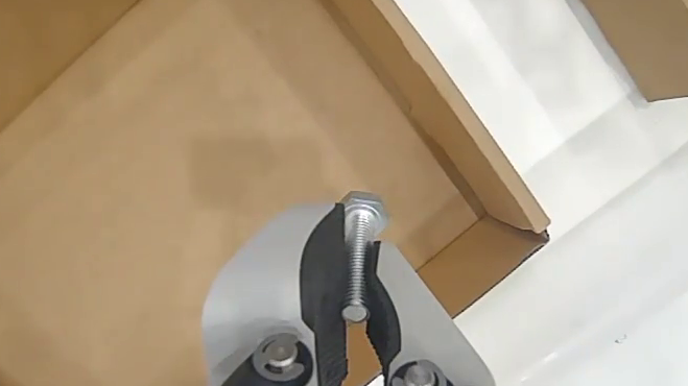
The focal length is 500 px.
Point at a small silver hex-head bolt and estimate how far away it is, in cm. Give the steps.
Location: (365, 207)
Opposite edges: (363, 321), (365, 192)
Size in pixels = sqrt((365 - 363)**2 + (321 - 192)**2) = 129 px
Actual size ~ 3.6 cm
Depth = focal length * actual size / size in pixels = 500 * 3.6 / 129 = 14.0 cm
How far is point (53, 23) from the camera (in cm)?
22.6
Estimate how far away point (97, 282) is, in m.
0.277
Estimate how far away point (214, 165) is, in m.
0.268
